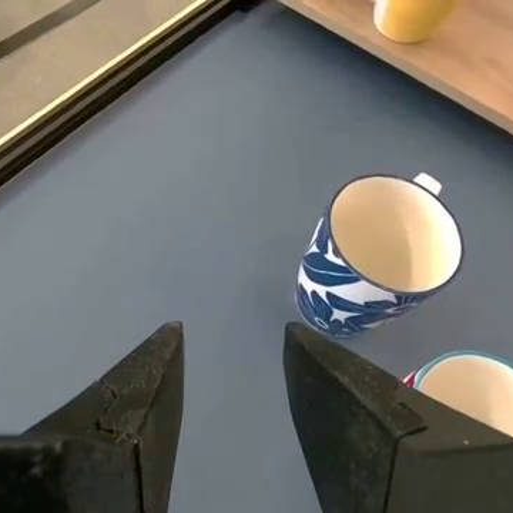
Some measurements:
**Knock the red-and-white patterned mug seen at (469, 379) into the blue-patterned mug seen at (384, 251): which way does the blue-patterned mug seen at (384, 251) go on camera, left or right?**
Left

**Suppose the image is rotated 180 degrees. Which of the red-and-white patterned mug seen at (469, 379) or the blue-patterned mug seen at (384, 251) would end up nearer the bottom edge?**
The blue-patterned mug

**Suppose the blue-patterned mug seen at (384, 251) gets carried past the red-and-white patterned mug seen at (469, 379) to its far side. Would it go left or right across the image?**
Right

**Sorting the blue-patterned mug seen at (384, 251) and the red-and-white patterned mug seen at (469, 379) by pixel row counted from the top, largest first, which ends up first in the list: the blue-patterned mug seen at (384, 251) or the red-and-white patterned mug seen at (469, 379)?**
The red-and-white patterned mug

